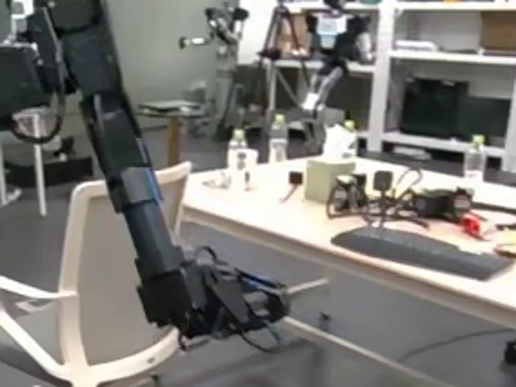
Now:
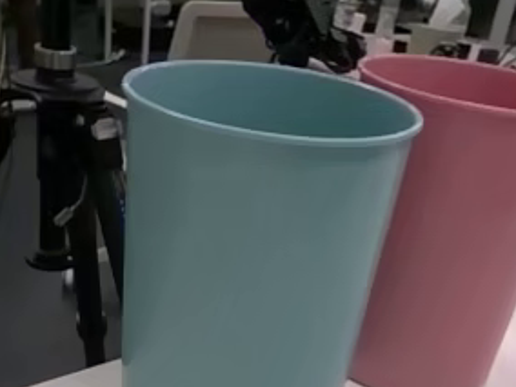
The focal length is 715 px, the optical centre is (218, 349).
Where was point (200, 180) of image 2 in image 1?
out of view
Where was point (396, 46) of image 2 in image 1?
[292, 178]
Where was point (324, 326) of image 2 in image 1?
out of view
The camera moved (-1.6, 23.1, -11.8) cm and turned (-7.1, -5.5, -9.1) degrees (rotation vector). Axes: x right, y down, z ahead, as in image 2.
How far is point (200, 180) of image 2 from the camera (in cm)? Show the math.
In image 1: out of view, so can't triangulate
Depth by eye ≈ 34.2 cm
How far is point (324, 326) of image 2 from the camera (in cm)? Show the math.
In image 1: out of view, so can't triangulate
Depth by eye ≈ 39.3 cm
